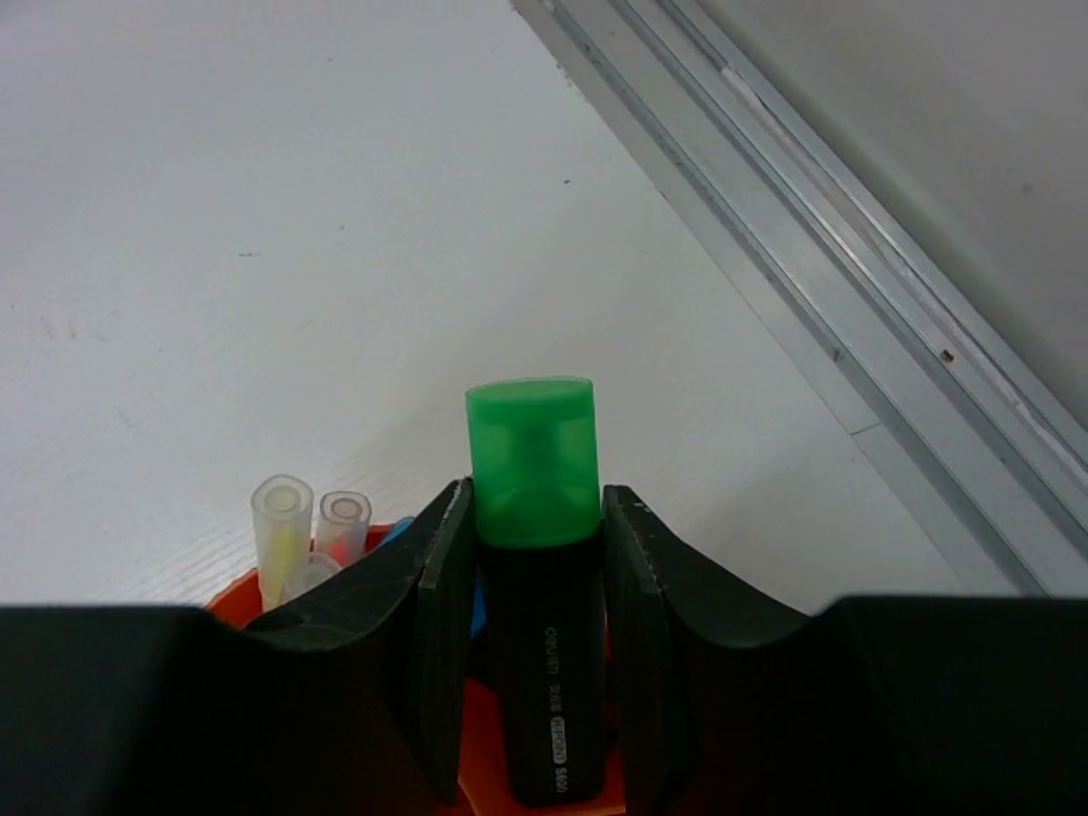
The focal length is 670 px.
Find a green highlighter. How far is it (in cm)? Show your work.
Pixel: (531, 439)
Edges: (485, 595), (602, 587)
Span in pixels = √((602 - 485)² + (595 - 587)²) = 117 px
True span ≈ 2.3 cm
Depth = focal length × true span / span in pixels = 670 × 2.3 / 117 = 13.2 cm
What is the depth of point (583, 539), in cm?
13.1
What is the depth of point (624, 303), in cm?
29.0
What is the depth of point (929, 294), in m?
0.303
